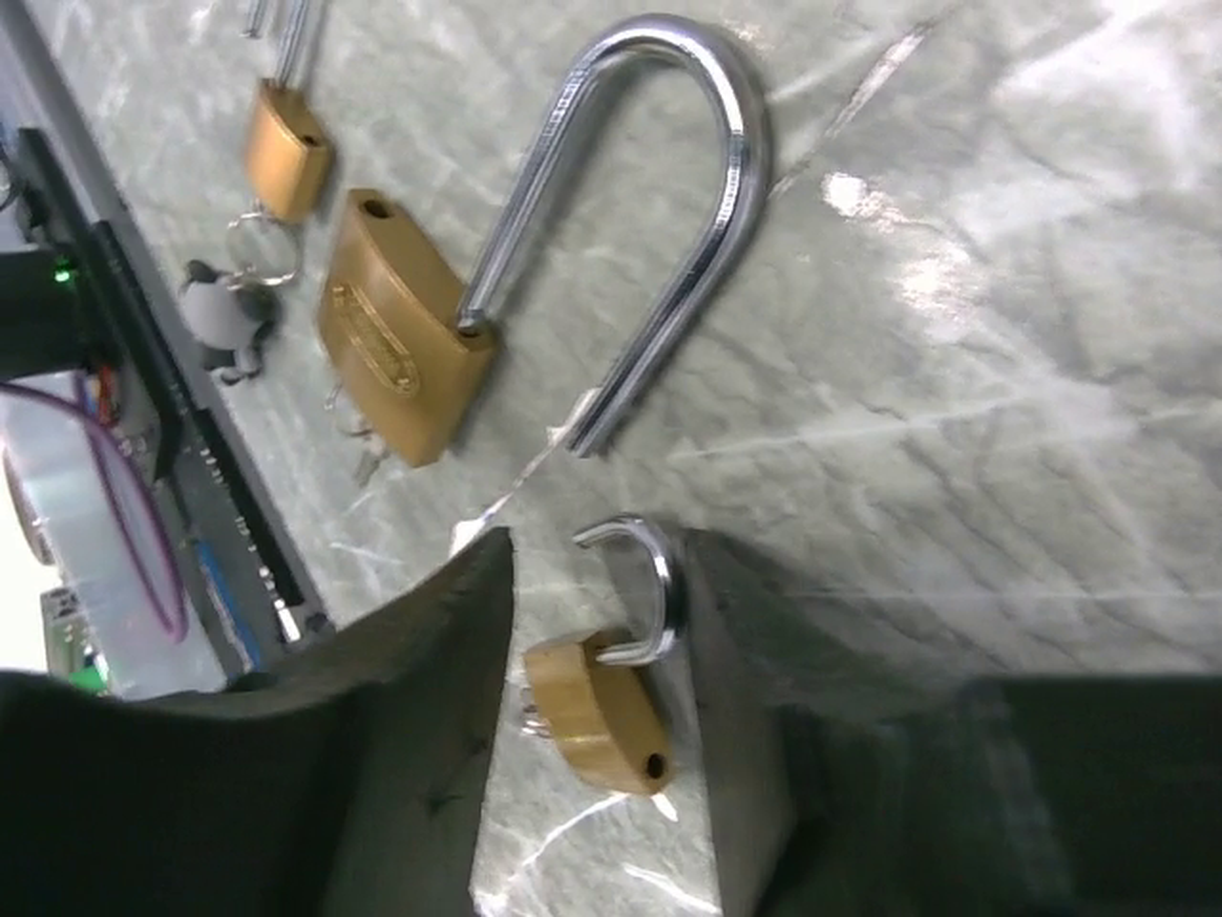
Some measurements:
**Question:** Compared with panning left, does panning the camera right carry more or less chance of the brass padlock at [409, 371] blocking the middle of the view?
**Answer:** less

**Question:** If the brass padlock at [409, 371] were pushed sideways until it fit snugly against the small padlock at [596, 707], which way would it travel in the photo, right or left?
**Answer:** right

**Question:** If you cropped rows off the bottom of the photo one at a time, which of the brass padlock at [409, 371] or the small padlock at [596, 707] would disappear first?
**Answer:** the small padlock

